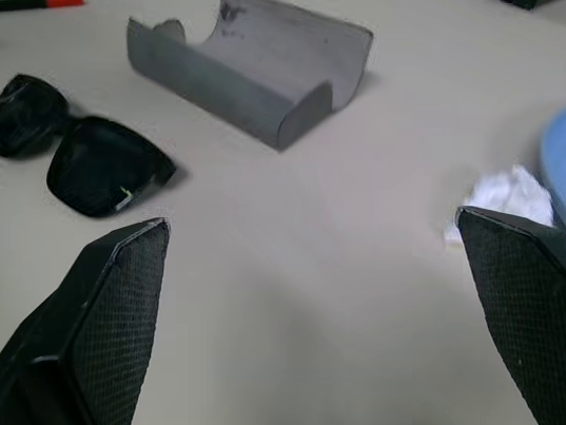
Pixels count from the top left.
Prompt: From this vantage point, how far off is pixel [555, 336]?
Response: That's 6.8cm.

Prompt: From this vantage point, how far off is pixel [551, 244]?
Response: That's 7.2cm.

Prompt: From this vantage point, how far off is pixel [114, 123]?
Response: That's 23.7cm.

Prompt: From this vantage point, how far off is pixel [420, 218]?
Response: That's 23.2cm.

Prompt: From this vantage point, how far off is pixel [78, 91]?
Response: That's 30.0cm.

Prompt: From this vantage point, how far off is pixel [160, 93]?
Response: That's 30.4cm.

